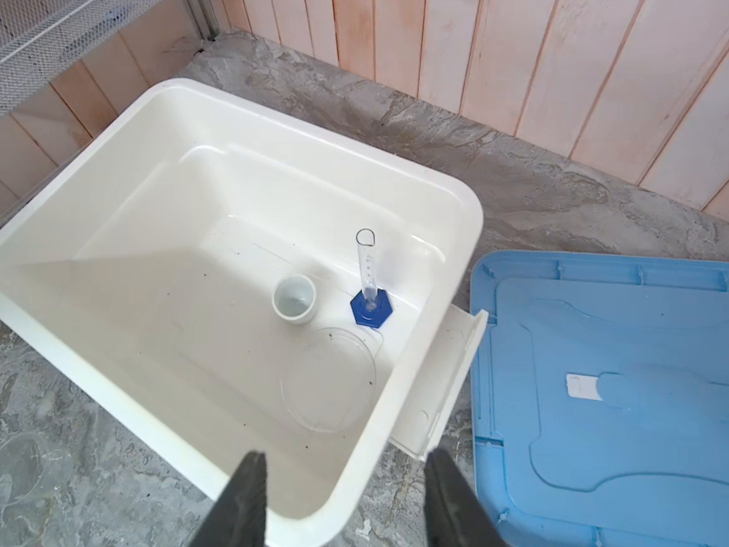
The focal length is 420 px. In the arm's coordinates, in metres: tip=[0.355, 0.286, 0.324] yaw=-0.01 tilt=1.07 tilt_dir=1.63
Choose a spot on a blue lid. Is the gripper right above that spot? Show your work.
Blue lid: at (688, 384)
Going straight down, the gripper lands at: (387, 522)
Offset right in the picture ≈ 0.269 m
Offset up in the picture ≈ 0.092 m
Picture right, in the arm's axes = (cos(yaw), sin(yaw)) = (cos(-0.01), sin(-0.01)) = (1.000, -0.010)
Picture up, in the arm's axes = (-sin(yaw), cos(yaw)) = (0.010, 1.000)
Move = offset right × picture right + offset up × picture up = 0.269 × (1.000, -0.010) + 0.092 × (0.010, 1.000) = (0.270, 0.089) m
Goal = tip + move = (0.355, 0.286) + (0.270, 0.089) = (0.625, 0.375) m
Distance to move = √(0.270² + 0.089²) = 0.284 m
Lined up (within 0.02 m)? 0.284 ≥ 0.02, so no
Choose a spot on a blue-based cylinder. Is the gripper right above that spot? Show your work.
Blue-based cylinder: at (368, 286)
Going straight down, the gripper lands at: (387, 522)
Offset right in the picture ≈ -0.006 m
Offset up in the picture ≈ 0.172 m
Picture right, in the arm's axes = (cos(yaw), sin(yaw)) = (cos(-0.01), sin(-0.01)) = (1.000, -0.010)
Picture up, in the arm's axes = (-sin(yaw), cos(yaw)) = (0.010, 1.000)
Move = offset right × picture right + offset up × picture up = -0.006 × (1.000, -0.010) + 0.172 × (0.010, 1.000) = (-0.004, 0.172) m
Goal = tip + move = (0.355, 0.286) + (-0.004, 0.172) = (0.351, 0.458) m
Distance to move = √((-0.004)² + 0.172²) = 0.172 m
Lined up (within 0.02 m)? 0.172 ≥ 0.02, so no
